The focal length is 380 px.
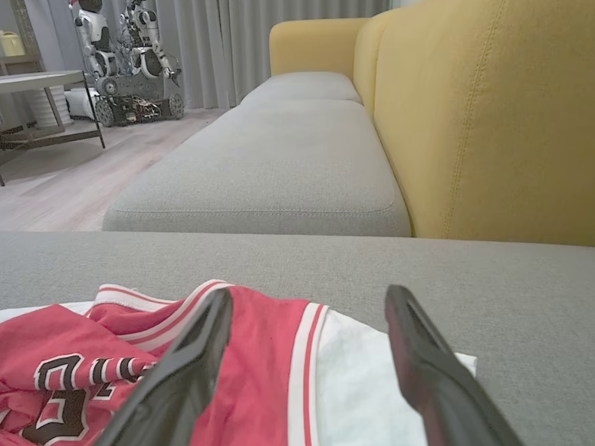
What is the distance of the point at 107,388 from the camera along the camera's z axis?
21.4cm

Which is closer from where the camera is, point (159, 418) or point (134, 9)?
point (159, 418)

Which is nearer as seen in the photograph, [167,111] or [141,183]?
[141,183]

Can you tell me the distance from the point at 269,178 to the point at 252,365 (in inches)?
19.85

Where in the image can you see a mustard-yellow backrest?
[532, 101]

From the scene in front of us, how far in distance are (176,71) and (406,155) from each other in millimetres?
3065

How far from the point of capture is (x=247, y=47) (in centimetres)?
360.1

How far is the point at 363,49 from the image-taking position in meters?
1.970

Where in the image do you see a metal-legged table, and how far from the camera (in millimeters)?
(3, 85), 1863 millimeters

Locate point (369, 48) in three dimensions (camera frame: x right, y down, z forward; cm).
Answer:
(31.1, -74.1, 170.3)

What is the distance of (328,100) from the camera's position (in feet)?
4.960

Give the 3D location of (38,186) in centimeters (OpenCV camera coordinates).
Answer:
(-126.2, -17.6, 187.3)

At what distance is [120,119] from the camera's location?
3168mm

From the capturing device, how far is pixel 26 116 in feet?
10.326

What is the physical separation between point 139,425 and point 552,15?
22.72 inches

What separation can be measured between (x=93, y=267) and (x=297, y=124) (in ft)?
2.568

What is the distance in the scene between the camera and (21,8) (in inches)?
116.93

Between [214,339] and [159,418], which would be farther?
[214,339]

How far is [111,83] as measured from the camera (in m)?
3.141
